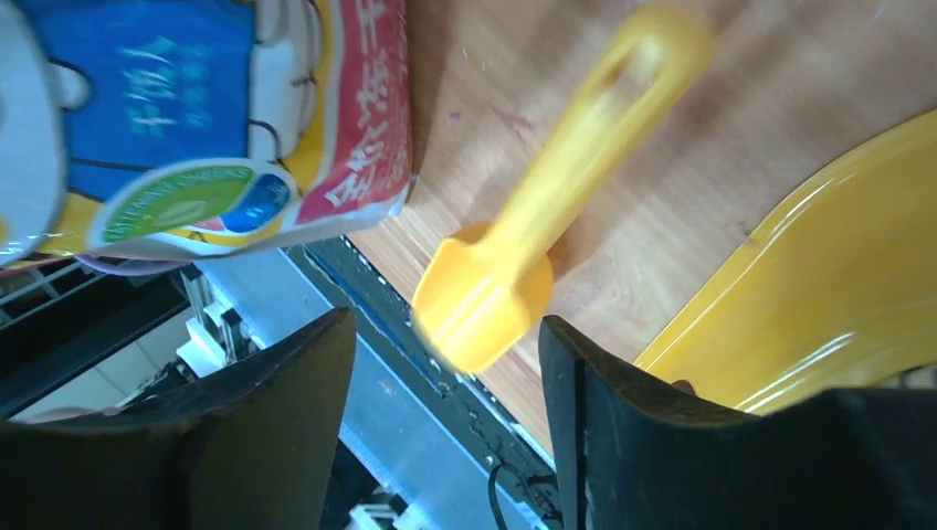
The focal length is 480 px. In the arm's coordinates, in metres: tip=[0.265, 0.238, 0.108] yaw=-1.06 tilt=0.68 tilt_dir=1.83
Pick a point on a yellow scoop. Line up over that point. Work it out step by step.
Yellow scoop: pixel (486, 284)
Spot straight below the gripper: (527, 244)
Error right in the image ≈ -0.013 m
Error up in the image ≈ -0.024 m
Image right, in the arm's axes = (cos(yaw), sin(yaw)) = (cos(-1.06), sin(-1.06)) = (0.489, -0.872)
Image up, in the arm's axes = (-sin(yaw), cos(yaw)) = (0.872, 0.489)
Move = error right · image right + error up · image up = -0.013 · (0.489, -0.872) + (-0.024) · (0.872, 0.489) = (-0.027, 0.000) m
Target = tip + move = (0.265, 0.238) + (-0.027, 0.000) = (0.238, 0.238) m
Length of the move = √((-0.027)² + 0.000²) = 0.027 m
Lined up before the move (within 0.02 m)? 0.027 ≥ 0.02, so no
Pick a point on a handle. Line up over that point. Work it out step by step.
Handle: pixel (662, 43)
Spot straight below the gripper: (527, 244)
Error right in the image ≈ 0.027 m
Error up in the image ≈ 0.072 m
Image right, in the arm's axes = (cos(yaw), sin(yaw)) = (cos(-1.06), sin(-1.06)) = (0.489, -0.872)
Image up, in the arm's axes = (-sin(yaw), cos(yaw)) = (0.872, 0.489)
Move = error right · image right + error up · image up = 0.027 · (0.489, -0.872) + 0.072 · (0.872, 0.489) = (0.076, 0.012) m
Target = tip + move = (0.265, 0.238) + (0.076, 0.012) = (0.341, 0.250) m
Length of the move = √(0.076² + 0.012²) = 0.077 m
Lined up before the move (within 0.02 m)? 0.077 ≥ 0.02, so no
